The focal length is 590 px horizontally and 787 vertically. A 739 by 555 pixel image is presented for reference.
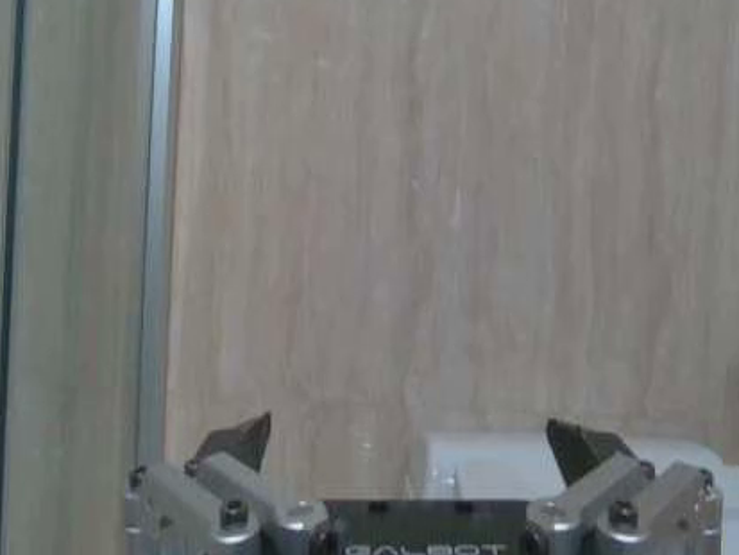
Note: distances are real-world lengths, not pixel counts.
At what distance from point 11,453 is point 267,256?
1.308ft

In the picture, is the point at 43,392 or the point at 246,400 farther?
the point at 246,400

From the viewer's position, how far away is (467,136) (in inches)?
35.09

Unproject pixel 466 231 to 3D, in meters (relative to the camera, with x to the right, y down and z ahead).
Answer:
(0.145, -0.053, 0.887)

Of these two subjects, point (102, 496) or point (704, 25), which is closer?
point (102, 496)

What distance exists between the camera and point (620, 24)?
0.920m

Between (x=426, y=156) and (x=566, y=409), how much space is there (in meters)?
0.361

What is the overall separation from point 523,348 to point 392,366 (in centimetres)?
20.4

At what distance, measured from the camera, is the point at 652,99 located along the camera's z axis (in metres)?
0.922

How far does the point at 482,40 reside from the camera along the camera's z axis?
2.941ft

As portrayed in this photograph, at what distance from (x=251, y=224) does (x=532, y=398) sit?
465 mm

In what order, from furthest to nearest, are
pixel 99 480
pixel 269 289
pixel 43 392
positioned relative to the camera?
pixel 269 289 > pixel 99 480 > pixel 43 392

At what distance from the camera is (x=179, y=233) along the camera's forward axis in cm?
83.0

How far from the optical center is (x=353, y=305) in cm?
86.0

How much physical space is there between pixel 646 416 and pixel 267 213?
629 millimetres

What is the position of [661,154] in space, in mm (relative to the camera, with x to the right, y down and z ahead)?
(469, -149, 920)

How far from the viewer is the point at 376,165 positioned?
2.862 feet

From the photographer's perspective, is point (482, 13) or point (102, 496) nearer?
point (102, 496)

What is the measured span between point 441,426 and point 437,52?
1.402 feet

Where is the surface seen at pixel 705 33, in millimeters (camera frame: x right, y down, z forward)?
(555, -303, 933)

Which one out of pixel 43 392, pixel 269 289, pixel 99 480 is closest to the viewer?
pixel 43 392

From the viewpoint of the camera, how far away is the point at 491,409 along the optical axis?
885 millimetres

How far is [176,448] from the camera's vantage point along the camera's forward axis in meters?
0.819
